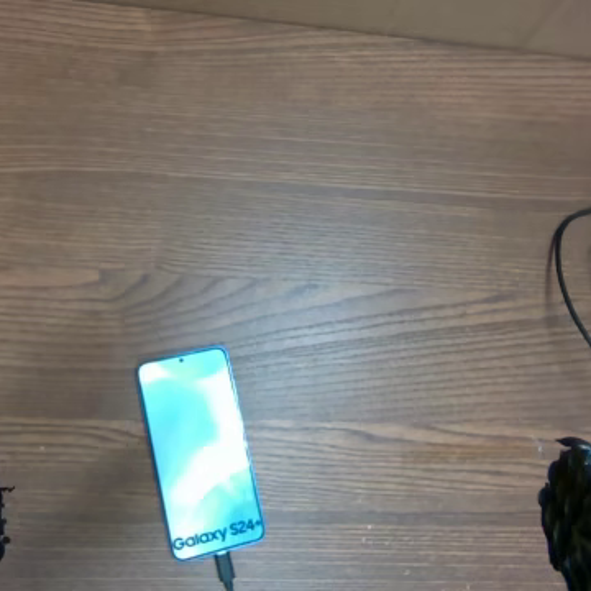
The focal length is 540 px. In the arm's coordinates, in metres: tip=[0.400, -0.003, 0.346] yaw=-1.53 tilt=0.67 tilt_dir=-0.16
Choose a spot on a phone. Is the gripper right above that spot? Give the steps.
Phone: at (187, 394)
Spot straight below the gripper: (189, 419)
Gap right in the image: about -0.002 m
Gap up in the image: about 0.020 m
Image right, in the arm's axes = (cos(yaw), sin(yaw)) = (cos(-1.53), sin(-1.53)) = (0.041, -0.999)
Image up, in the arm's axes = (-sin(yaw), cos(yaw)) = (0.999, 0.041)
Move = gap right * image right + gap up * image up = -0.002 * (0.041, -0.999) + 0.020 * (0.999, 0.041) = (0.020, 0.003) m
New position = tip + move = (0.400, -0.003) + (0.020, 0.003) = (0.420, 0.000) m
Distance to move = sqrt(0.020^2 + 0.003^2) = 0.02022 m
Lined up (within 0.02 m)? 0.02022 >= 0.02, so no
